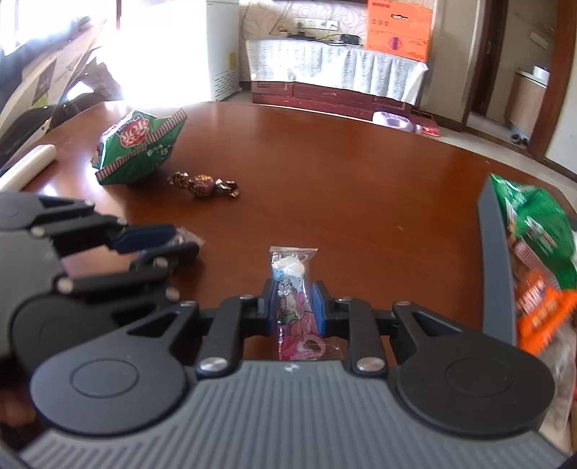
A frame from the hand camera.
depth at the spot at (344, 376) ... 6 centimetres
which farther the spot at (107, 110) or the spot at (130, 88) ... the spot at (130, 88)
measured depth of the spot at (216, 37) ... 157 centimetres
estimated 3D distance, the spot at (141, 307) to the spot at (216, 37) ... 209 centimetres
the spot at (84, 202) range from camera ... 14 centimetres
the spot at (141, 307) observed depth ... 10 centimetres
